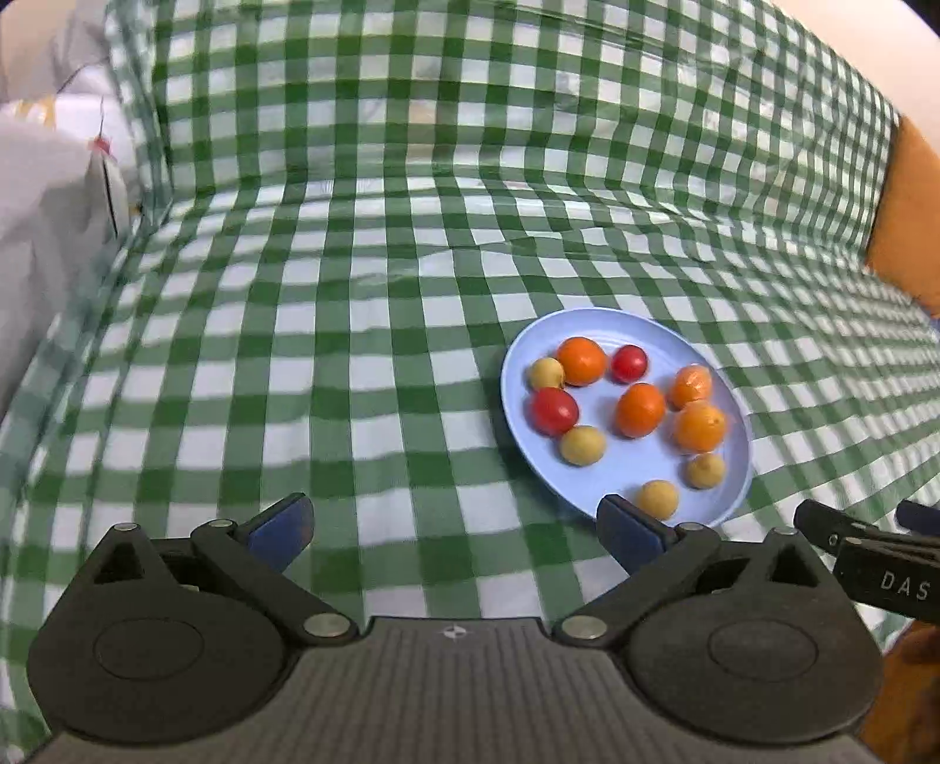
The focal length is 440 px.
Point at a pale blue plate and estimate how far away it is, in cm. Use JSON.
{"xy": [631, 462], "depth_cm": 28.0}
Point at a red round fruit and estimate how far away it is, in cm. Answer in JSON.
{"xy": [553, 412], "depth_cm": 27.6}
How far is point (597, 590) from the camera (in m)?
0.220
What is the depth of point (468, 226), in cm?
44.3
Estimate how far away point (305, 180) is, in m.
0.471
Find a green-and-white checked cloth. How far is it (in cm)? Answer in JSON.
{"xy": [393, 181], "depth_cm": 48.1}
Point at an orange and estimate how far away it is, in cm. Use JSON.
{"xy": [641, 406], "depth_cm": 27.3}
